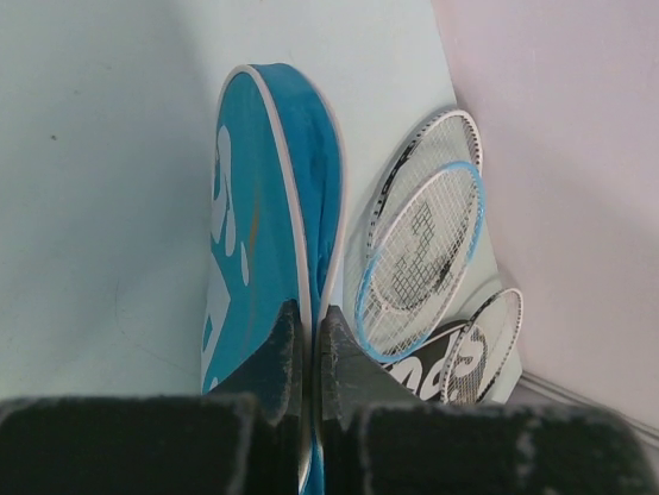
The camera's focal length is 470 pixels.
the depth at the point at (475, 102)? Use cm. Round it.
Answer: about 52cm
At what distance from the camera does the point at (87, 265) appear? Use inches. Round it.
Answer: about 11in
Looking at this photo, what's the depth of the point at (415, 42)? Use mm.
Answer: about 442mm
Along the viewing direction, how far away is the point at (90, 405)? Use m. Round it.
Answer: about 0.03m
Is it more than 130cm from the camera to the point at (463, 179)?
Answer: no
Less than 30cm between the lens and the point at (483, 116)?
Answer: no
